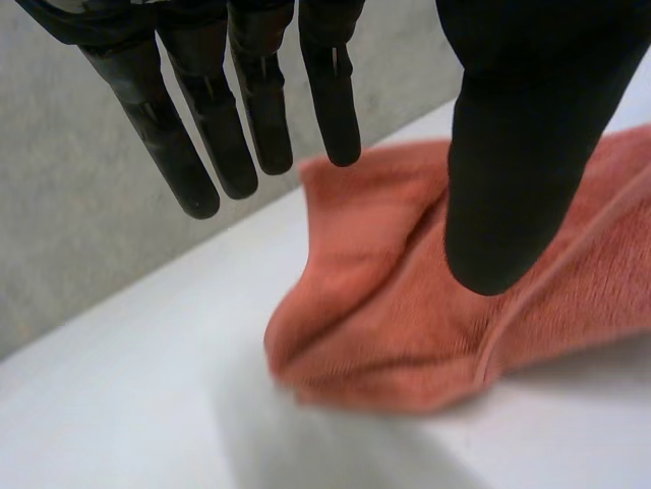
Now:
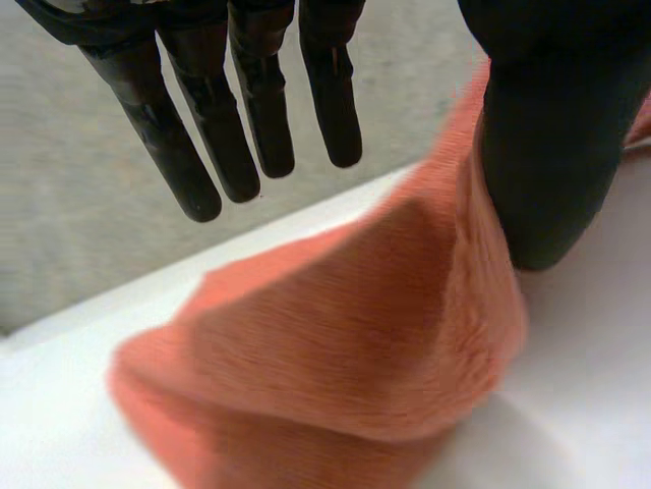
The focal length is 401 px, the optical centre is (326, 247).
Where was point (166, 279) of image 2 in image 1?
[139, 298]
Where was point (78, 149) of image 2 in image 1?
[25, 182]
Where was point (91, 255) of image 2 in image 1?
[54, 284]
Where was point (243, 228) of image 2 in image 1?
[203, 237]
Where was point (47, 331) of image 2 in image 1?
[26, 366]
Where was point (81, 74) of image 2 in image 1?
[16, 107]
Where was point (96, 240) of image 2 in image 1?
[57, 270]
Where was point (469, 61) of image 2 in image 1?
[390, 59]
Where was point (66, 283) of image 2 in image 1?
[32, 316]
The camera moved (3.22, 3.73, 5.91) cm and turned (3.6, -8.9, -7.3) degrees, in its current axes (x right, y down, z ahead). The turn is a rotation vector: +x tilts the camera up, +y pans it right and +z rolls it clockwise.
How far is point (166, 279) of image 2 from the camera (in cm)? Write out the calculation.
Same point in image 1: (139, 298)
Lens distortion: small
Corrected for the turn = (139, 298) rotated by (-3.6, 8.9, 7.3) degrees = (203, 301)
Parallax in x = 203 − 166 = 37 px
Pixels from centre = 203 − 326 = -123 px
Depth = (focal length × move right − pixels from centre × move ahead) / parallax = (401 × 3.22 − (-123) × 5.91) / 37 = (1291.22 − (-726.93)) / 37 = 2018.15 / 37 = 54.5 cm
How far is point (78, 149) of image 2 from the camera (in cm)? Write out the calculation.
Same point in image 1: (25, 182)
Lens distortion: small
Corrected for the turn = (25, 182) rotated by (-3.6, 8.9, 7.3) degrees = (123, 182)
Parallax in x = 123 − 78 = 45 px
Pixels from centre = 123 − 326 = -203 px
Depth = (focal length × move right − pixels from centre × move ahead) / parallax = (401 × 3.22 − (-203) × 5.91) / 45 = (1291.22 − (-1199.73)) / 45 = 2490.95 / 45 = 55.4 cm
